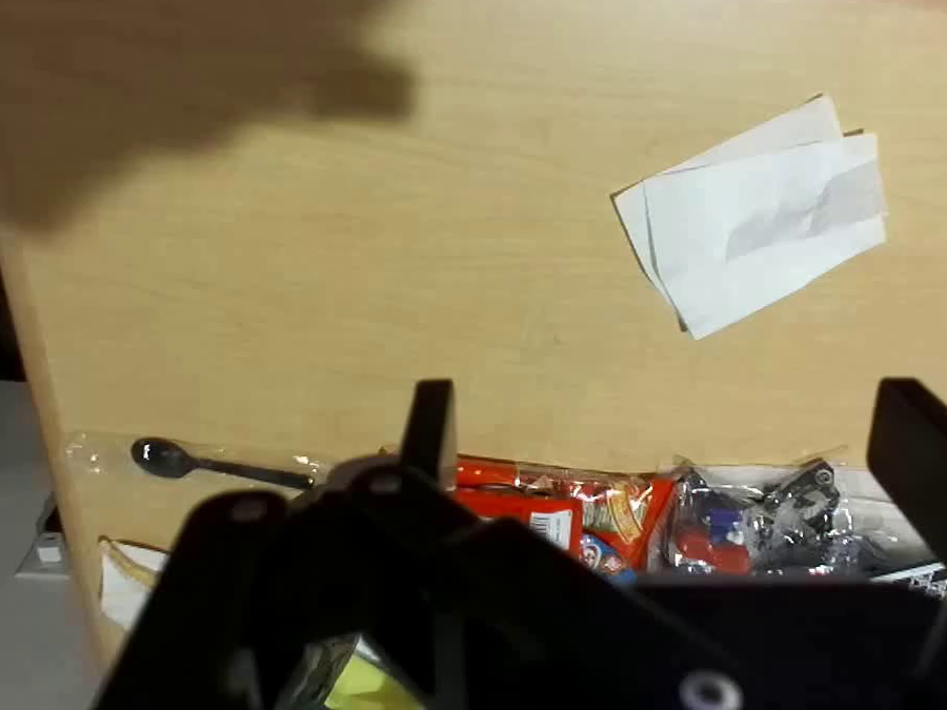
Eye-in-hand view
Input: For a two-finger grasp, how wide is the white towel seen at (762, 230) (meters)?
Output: ~0.169 m
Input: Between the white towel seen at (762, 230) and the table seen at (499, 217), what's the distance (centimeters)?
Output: ~18.1 cm
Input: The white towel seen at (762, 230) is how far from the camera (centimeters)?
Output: ~53.1 cm
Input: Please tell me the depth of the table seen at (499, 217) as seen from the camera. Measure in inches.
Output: ~20.1 in
